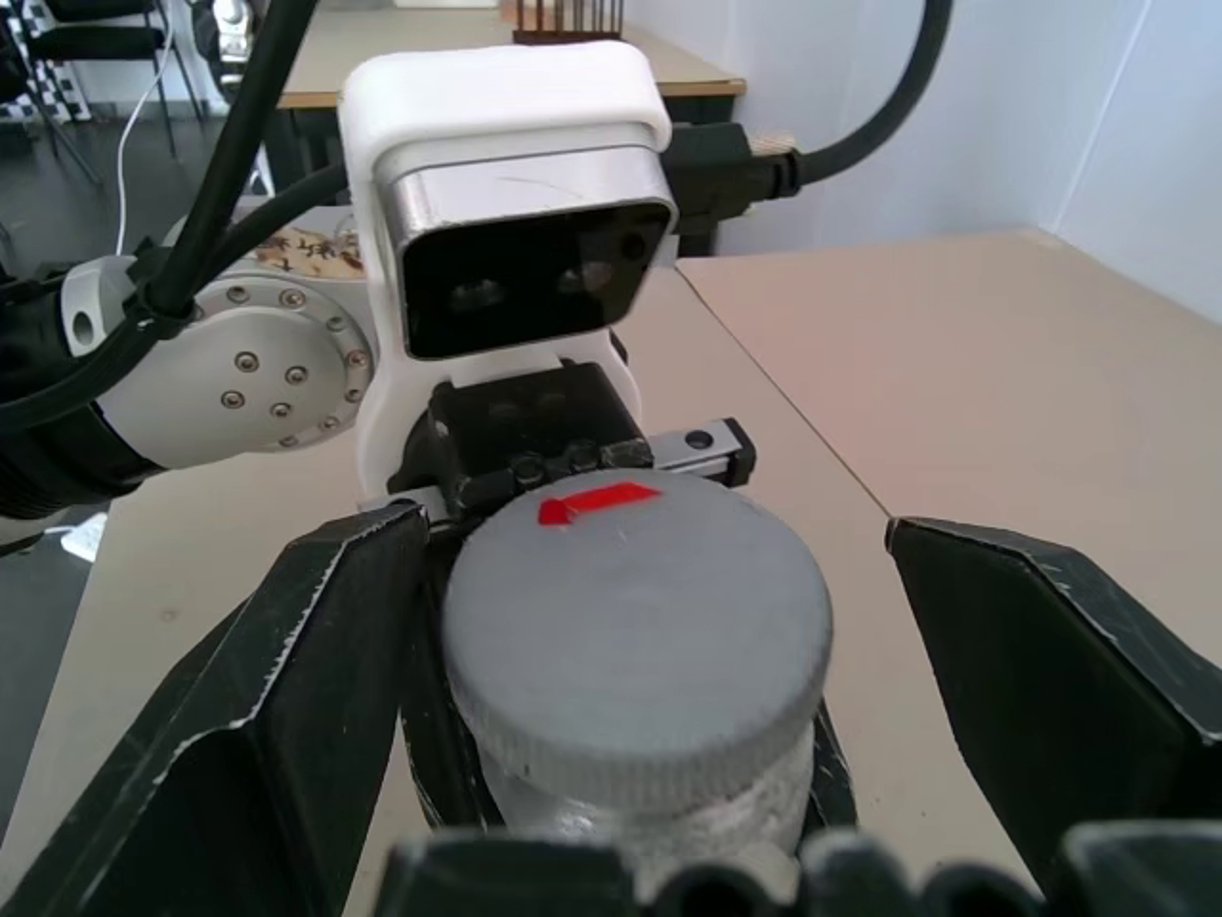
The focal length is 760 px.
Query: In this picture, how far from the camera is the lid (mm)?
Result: Approximately 84 millimeters.
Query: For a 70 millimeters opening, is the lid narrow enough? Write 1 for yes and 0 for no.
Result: 1
